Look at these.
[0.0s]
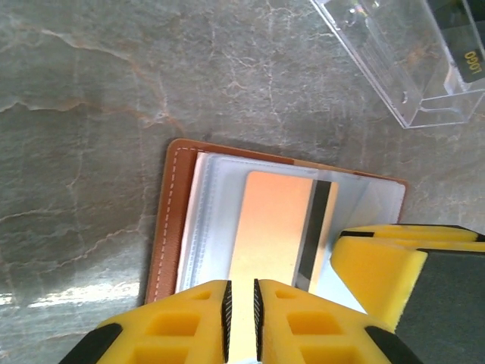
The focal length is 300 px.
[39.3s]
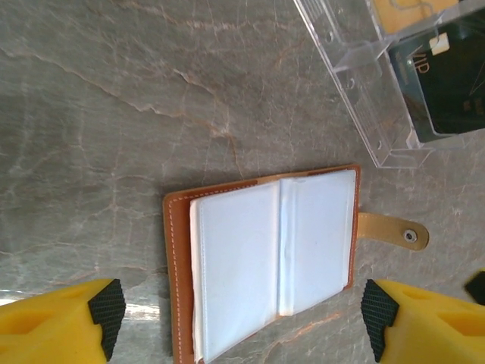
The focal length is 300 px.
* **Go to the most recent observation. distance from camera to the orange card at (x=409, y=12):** 16.5cm
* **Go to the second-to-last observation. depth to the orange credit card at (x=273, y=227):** 13.2cm
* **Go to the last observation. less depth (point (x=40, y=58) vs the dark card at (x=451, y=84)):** Point (x=40, y=58)
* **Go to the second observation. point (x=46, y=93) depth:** 11.6cm
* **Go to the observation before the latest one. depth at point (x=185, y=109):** 11.0cm
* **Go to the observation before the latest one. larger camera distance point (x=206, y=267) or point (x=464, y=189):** Point (x=464, y=189)
